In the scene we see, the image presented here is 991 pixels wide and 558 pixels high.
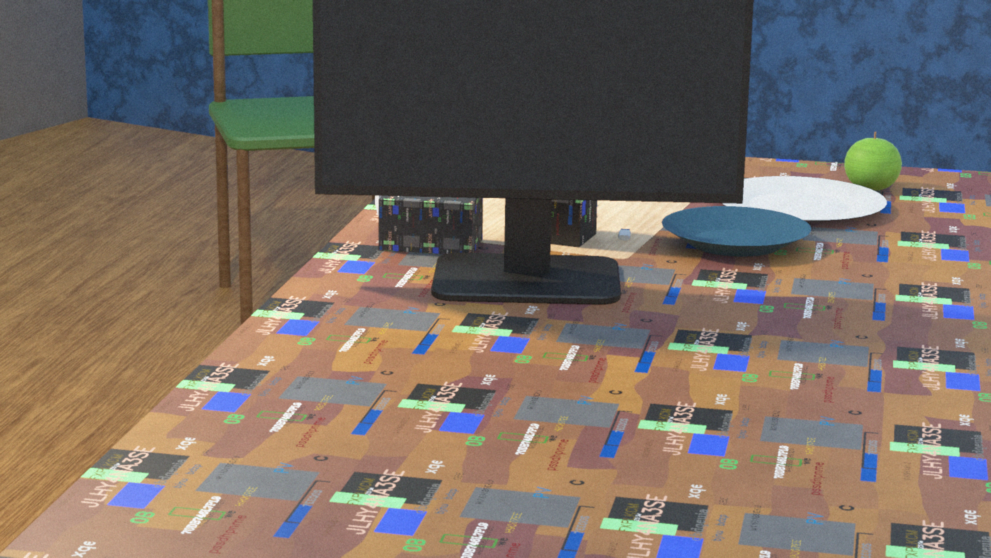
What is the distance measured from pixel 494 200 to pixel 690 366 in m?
0.700

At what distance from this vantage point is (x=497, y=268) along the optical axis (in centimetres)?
234.8

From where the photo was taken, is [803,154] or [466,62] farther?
[803,154]

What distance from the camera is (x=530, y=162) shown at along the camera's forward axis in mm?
2283

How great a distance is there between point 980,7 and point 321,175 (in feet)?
10.117

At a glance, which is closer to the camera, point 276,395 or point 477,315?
point 276,395

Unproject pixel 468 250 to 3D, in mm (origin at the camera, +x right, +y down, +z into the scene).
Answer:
(-34, -35, 2427)

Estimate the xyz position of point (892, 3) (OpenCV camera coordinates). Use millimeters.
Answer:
(1027, -712, 5081)

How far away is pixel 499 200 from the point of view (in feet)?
8.828

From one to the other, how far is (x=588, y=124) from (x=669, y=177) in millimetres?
114

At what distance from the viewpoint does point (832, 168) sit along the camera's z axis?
2897 mm

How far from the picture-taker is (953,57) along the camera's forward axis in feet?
16.519

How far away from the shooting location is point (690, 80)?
2249 mm

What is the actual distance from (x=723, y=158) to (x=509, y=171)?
249 mm

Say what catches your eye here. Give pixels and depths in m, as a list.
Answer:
- box (430,224): 2.425 m
- monitor (531,118): 2.268 m

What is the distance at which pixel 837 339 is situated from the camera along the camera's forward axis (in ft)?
7.030

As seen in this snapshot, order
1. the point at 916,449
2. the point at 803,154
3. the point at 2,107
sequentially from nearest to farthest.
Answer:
the point at 916,449, the point at 803,154, the point at 2,107

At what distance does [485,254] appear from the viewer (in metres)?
2.402
